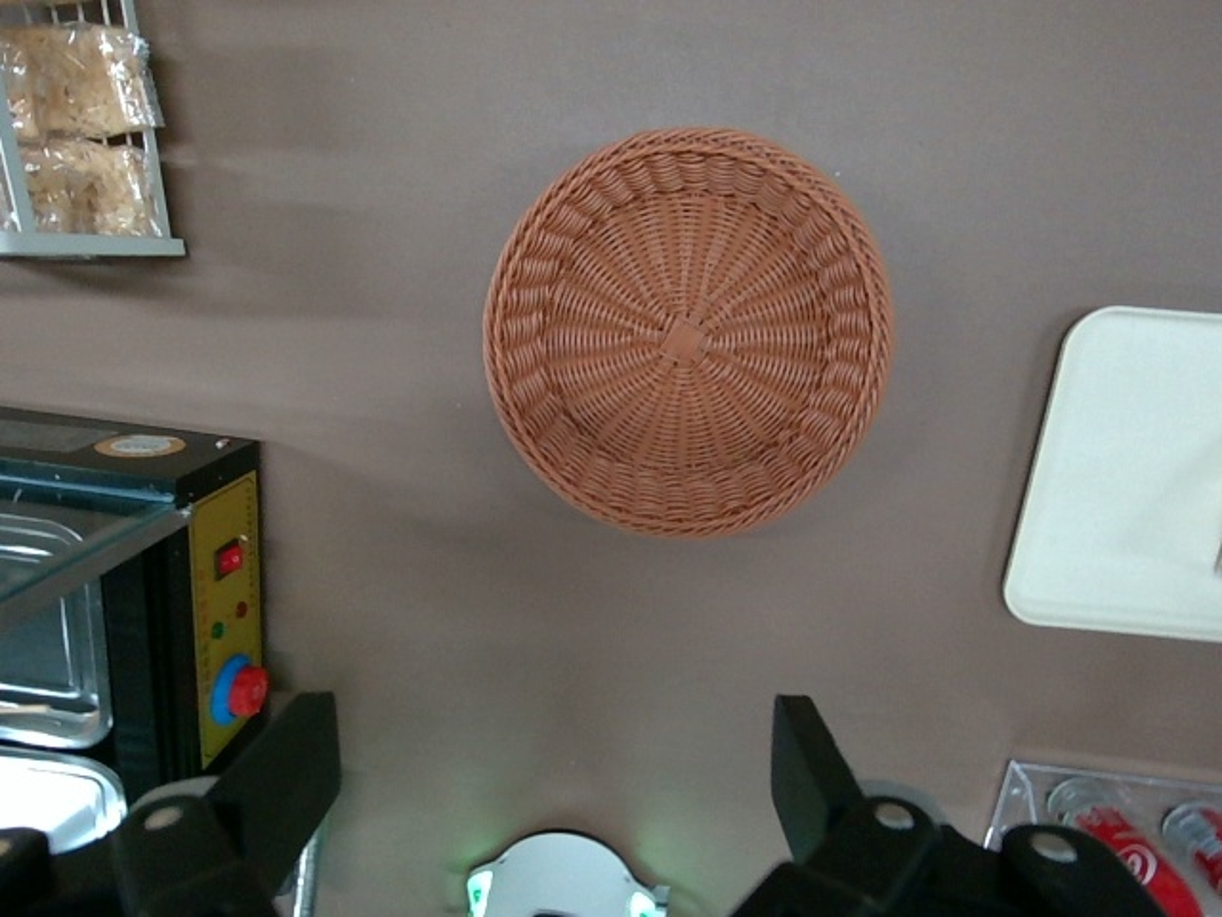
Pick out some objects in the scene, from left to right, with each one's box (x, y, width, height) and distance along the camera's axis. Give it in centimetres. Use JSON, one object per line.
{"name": "packaged bread", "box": [0, 23, 162, 118], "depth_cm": 52.5}
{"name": "black toaster oven", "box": [0, 409, 269, 391], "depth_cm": 52.6}
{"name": "silver metal tray", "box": [0, 512, 113, 237], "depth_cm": 55.4}
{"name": "silver metal tray", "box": [0, 749, 126, 105], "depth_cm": 56.6}
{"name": "packaged bread", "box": [23, 139, 137, 98], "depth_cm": 54.1}
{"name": "round wicker basket", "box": [485, 128, 407, 409], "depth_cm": 57.2}
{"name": "white plastic tray", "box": [1004, 306, 218, 336], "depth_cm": 60.7}
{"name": "red soda can", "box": [1048, 778, 155, 139], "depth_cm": 66.7}

